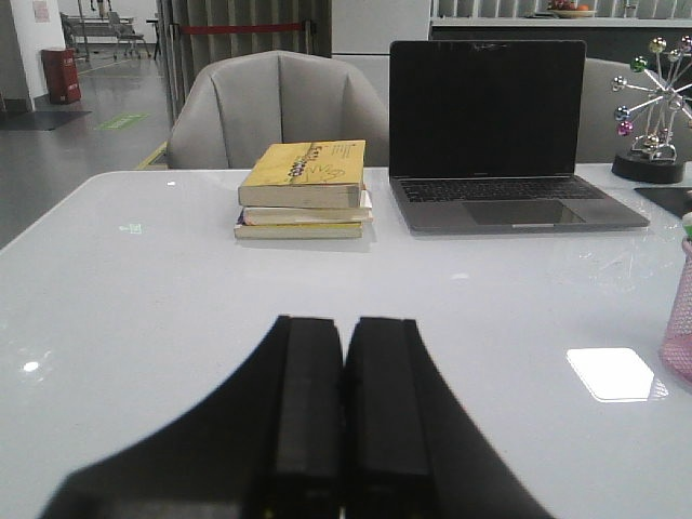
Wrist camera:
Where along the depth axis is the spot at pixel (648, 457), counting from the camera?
It's about 332 mm away.

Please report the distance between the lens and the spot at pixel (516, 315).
The camera is 483 mm from the spot at pixel (516, 315).

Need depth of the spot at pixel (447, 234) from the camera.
Depth: 650 mm.

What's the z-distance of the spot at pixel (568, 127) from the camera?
Maybe 830 mm.

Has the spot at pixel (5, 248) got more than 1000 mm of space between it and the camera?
no

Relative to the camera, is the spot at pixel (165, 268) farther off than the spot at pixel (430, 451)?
yes

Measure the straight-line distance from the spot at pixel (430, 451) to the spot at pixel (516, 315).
Estimated: 435 mm.

